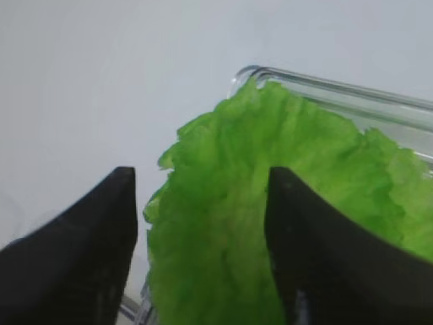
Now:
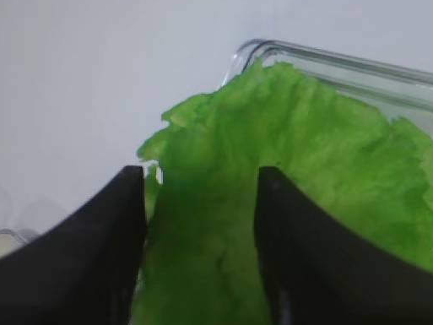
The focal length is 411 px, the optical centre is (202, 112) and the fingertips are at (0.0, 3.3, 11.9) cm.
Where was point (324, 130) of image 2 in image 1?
[308, 139]
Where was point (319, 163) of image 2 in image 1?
[304, 167]
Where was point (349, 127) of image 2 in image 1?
[328, 137]
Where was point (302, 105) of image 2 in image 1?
[290, 118]
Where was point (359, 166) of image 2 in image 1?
[337, 170]
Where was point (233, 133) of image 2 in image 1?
[233, 140]
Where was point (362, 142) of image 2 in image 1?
[339, 149]
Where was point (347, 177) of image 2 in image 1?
[327, 179]
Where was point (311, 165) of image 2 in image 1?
[297, 168]
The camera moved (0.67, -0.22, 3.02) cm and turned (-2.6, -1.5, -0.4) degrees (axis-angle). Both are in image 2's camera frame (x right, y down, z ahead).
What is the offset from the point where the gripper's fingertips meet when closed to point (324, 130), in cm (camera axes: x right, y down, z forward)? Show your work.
Same point in image 1: (308, 139)
Lens distortion: small
Corrected for the turn = (308, 139) rotated by (2.6, 1.5, 0.4) degrees = (319, 121)
Disparity in y = 121 - 130 = -9 px, too small to triangulate
Estimated depth ≈ 15.1 cm
Right of the camera = (x - centre x) × depth / focal length = (324 - 202) × 15.1 / 411 = 4.5 cm
Down from the camera = (y - centre y) × depth / focal length = (130 - 112) × 15.1 / 411 = 0.7 cm
Offset = (right, down, depth) - fingertips = (4.5, 0.7, 15.1) - (0.0, 3.3, 11.9) = (4.5, -2.6, 3.2) cm
Would the fingertips close on that exact spot? no
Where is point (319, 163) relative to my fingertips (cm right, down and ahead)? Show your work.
Same point in image 1: (304, 167)
Lens distortion: small
Corrected for the turn = (304, 167) rotated by (2.6, 1.5, 0.4) degrees = (315, 149)
Disparity in y = 149 - 163 = -14 px
Pixels from centre = 149 - 112 = 37 px
Depth = (focal length × move down - pixels from centre × move ahead) / disparity = (411 × (-0.22) - 37 × 3.02) / (-14) = (-90.42 - 111.74) / (-14) = -202.16 / (-14) = 14.4 cm
Right of the camera = (x - centre x) × depth / focal length = (319 - 202) × 14.4 / 411 = 4.1 cm
Down from the camera = (y - centre y) × depth / focal length = (163 - 112) × 14.4 / 411 = 1.8 cm
Offset = (right, down, depth) - fingertips = (4.1, 1.8, 14.4) - (0.0, 3.3, 11.9) = (4.1, -1.5, 2.5) cm
Would the fingertips close on that exact spot? no
